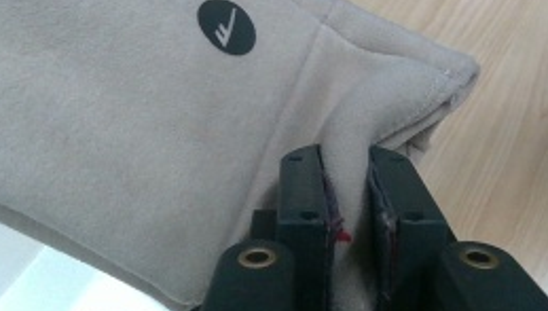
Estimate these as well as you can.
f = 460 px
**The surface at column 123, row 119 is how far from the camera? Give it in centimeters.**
12.4 centimeters from the camera.

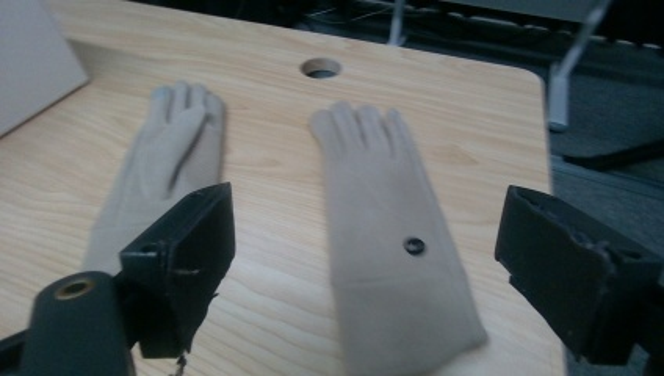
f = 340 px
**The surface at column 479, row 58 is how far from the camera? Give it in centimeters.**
158.2 centimeters from the camera.

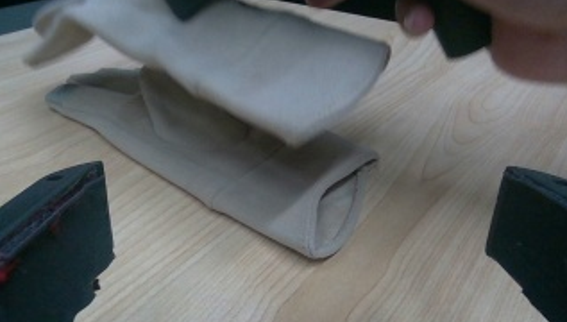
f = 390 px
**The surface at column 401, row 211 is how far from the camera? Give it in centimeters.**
19.0 centimeters from the camera.

